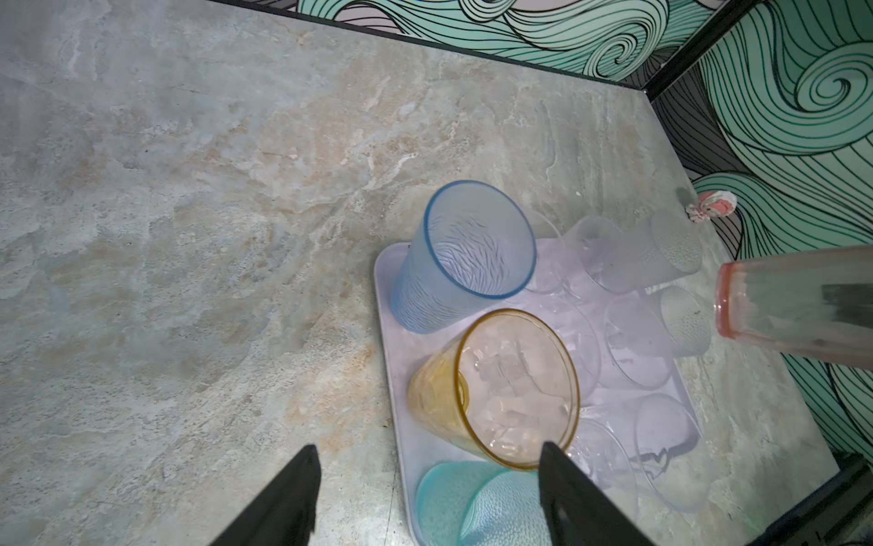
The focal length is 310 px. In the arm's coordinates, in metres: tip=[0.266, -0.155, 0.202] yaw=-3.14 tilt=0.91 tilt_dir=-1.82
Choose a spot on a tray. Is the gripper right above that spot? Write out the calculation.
Tray: at (407, 347)
Where the gripper would land: (356, 434)
Gap right in the image ~ 0.044 m
Gap up in the image ~ 0.073 m
Image right, in the arm's axes = (cos(yaw), sin(yaw)) = (cos(-3.14), sin(-3.14)) = (-1.000, -0.002)
Image up, in the arm's axes = (-sin(yaw), cos(yaw)) = (0.002, -1.000)
Move = gap right * image right + gap up * image up = 0.044 * (-1.000, -0.002) + 0.073 * (0.002, -1.000) = (-0.044, -0.073) m
New position = tip + move = (0.266, -0.155) + (-0.044, -0.073) = (0.222, -0.228) m
Length of the move = sqrt((-0.044)**2 + (-0.073)**2) = 0.085 m
Lined up (within 0.02 m)? 0.085 >= 0.02, so no
